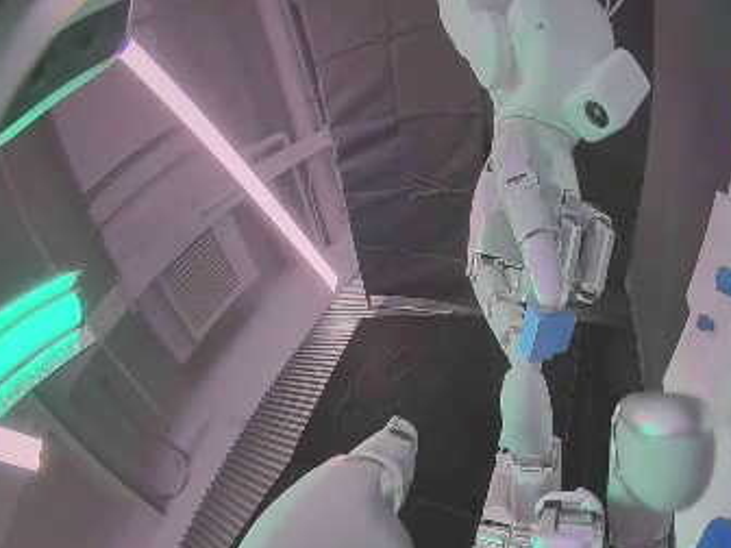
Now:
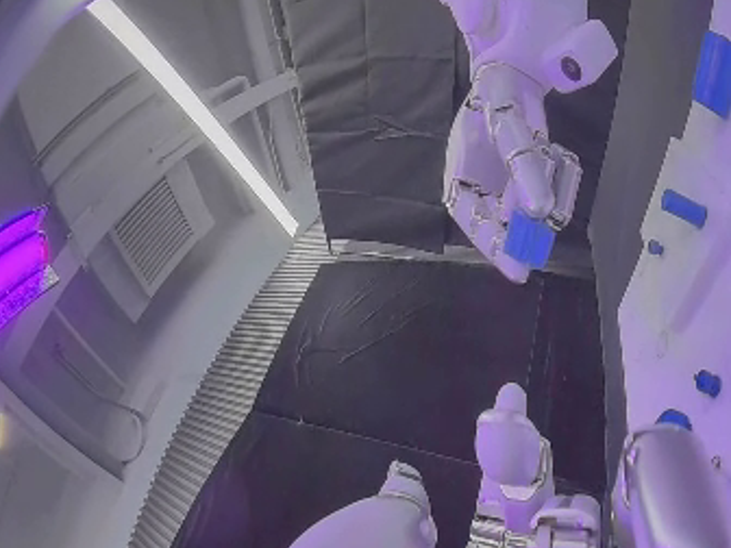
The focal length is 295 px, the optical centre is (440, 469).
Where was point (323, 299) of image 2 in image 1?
[362, 352]
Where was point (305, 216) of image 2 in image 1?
[345, 271]
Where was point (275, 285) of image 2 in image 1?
[317, 337]
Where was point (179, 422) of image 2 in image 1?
[221, 465]
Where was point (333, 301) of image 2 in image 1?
[373, 356]
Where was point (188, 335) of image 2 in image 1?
[232, 380]
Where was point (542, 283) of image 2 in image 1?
[580, 335]
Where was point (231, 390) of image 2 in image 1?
[273, 437]
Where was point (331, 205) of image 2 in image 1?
[369, 262]
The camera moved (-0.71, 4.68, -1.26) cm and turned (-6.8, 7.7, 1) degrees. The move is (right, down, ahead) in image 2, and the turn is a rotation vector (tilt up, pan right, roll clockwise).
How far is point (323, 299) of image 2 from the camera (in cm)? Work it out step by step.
In image 1: (362, 352)
Lens distortion: too large to triangulate
Depth ≈ 119.1 cm
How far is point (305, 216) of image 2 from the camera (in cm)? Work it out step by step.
In image 1: (345, 271)
Lens distortion: too large to triangulate
Depth ≈ 158.7 cm
